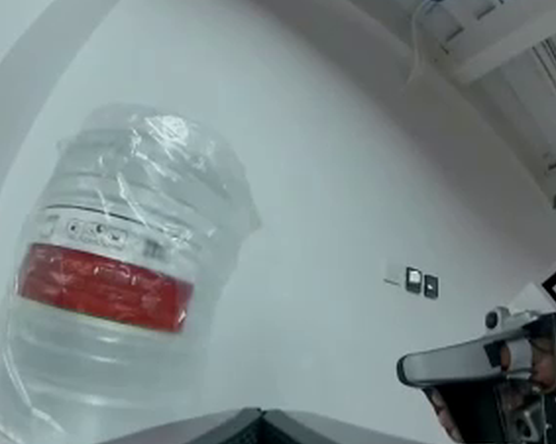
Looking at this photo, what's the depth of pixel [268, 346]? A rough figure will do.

Roughly 80 cm from the viewpoint.

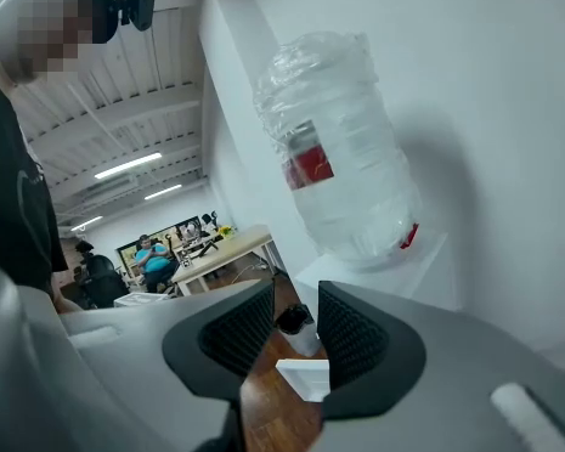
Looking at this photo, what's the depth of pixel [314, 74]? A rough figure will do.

Roughly 22 cm from the viewpoint.

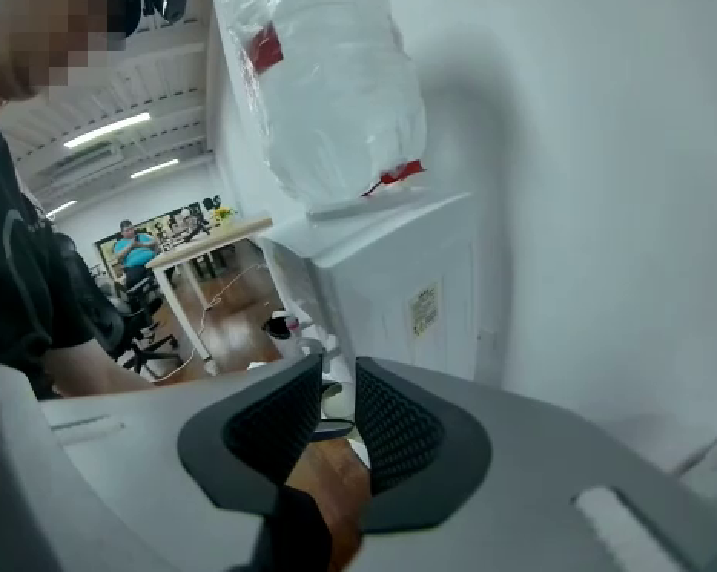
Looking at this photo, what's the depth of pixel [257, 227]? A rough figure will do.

Roughly 132 cm from the viewpoint.

